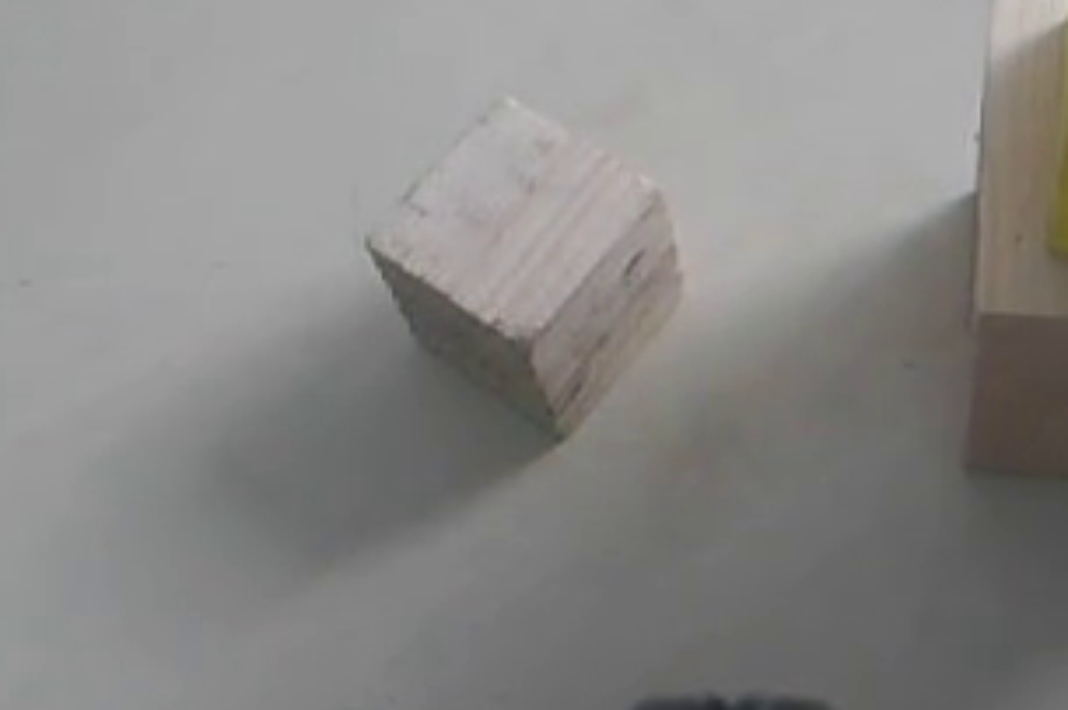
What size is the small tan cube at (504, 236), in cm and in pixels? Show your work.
True size ≈ 6.5 cm
Edge pixels: (429, 174), (639, 349)
Apparent size = sqrt((639 - 429)^2 + (349 - 174)^2) = 273 px
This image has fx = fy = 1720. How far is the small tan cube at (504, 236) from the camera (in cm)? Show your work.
Distance = focal length * true size / apparent size = 1720 * 6.5 / 273 = 41.0 cm
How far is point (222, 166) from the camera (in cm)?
46.4
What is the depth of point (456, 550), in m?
0.407
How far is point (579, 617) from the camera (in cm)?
39.7
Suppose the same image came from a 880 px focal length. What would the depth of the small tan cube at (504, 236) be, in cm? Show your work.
Distance = focal length * true size / apparent size = 880 * 6.5 / 273 = 21.0 cm
